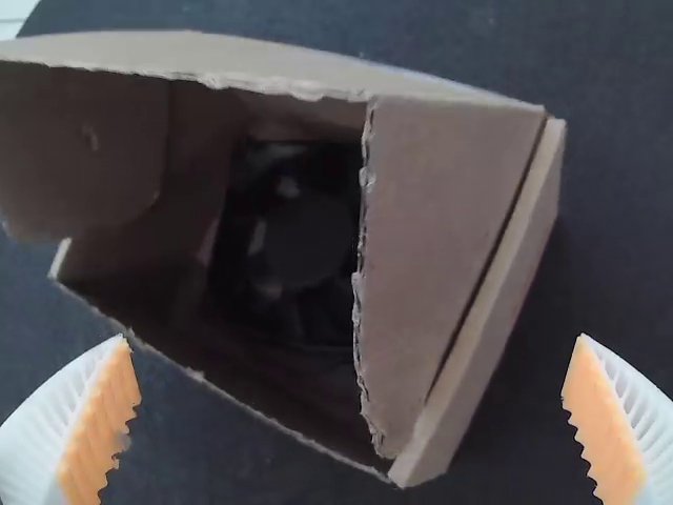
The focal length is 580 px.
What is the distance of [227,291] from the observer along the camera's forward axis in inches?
10.85

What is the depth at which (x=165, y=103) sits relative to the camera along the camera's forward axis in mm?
252

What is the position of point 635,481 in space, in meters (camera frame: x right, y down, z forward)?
(0.051, 0.038, 0.083)

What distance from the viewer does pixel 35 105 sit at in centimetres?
17.9

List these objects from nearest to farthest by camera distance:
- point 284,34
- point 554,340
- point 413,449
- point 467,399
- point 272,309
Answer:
point 413,449 → point 467,399 → point 554,340 → point 272,309 → point 284,34

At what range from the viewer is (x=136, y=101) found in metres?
0.232

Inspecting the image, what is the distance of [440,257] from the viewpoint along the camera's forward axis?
0.142m

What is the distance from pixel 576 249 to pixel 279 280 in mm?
139

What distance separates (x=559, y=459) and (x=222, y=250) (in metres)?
0.186

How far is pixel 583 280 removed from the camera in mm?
243

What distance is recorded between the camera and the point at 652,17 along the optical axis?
263mm

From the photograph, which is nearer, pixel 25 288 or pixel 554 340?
pixel 554 340

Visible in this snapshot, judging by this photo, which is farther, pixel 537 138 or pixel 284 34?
pixel 284 34

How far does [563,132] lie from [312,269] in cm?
12.9

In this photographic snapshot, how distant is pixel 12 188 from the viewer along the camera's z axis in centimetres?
18.1

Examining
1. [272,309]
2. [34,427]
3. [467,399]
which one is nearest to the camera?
[34,427]

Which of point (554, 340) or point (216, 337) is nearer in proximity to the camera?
point (554, 340)

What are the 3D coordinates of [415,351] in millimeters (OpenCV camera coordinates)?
(18, 22, 148)

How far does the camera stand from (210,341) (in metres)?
0.284

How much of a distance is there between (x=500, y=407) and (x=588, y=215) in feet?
0.322

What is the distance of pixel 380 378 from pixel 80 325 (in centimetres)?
25.6

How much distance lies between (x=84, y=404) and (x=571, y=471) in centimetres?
20.3

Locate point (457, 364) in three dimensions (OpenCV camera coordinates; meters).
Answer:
(0.033, 0.029, 0.165)
